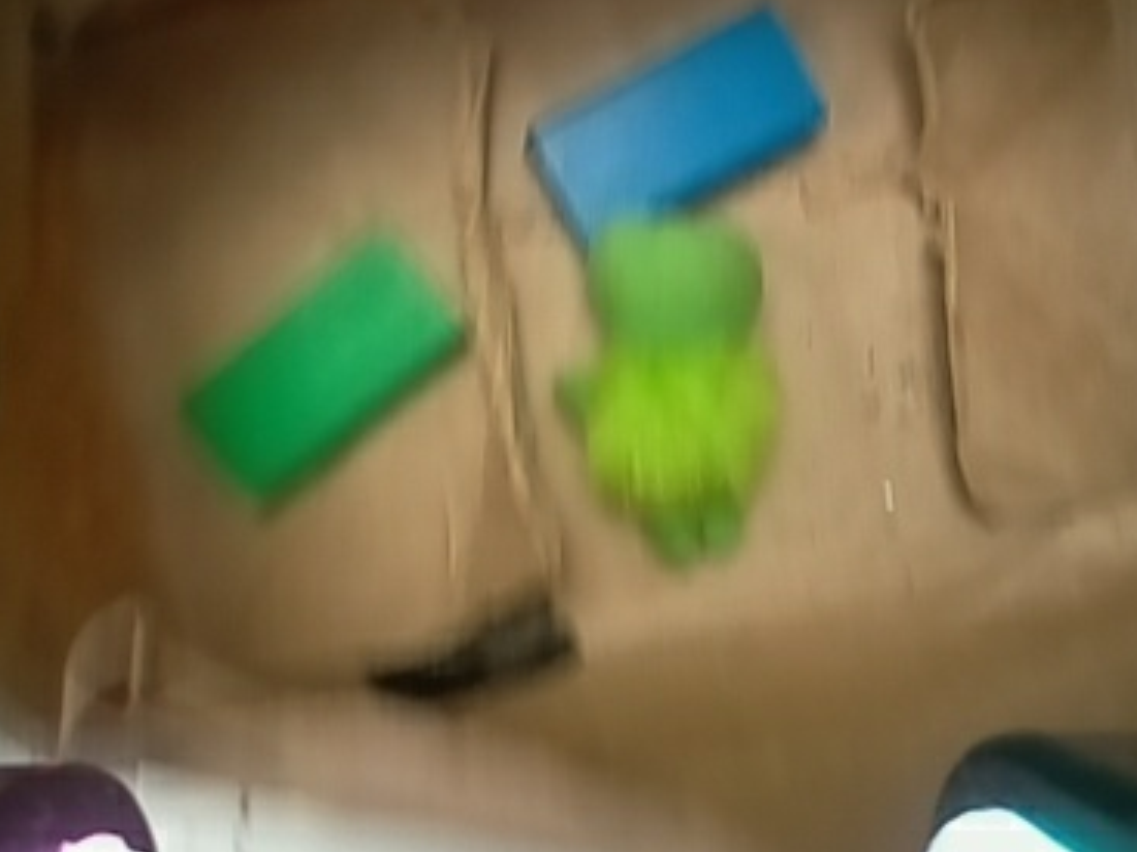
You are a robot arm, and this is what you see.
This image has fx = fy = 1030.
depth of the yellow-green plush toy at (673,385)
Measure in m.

0.222

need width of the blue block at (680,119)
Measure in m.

0.033

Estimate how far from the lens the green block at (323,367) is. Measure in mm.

236

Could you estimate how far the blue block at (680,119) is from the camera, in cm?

23.4

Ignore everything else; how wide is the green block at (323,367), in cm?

3.4

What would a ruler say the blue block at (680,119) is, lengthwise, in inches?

2.6

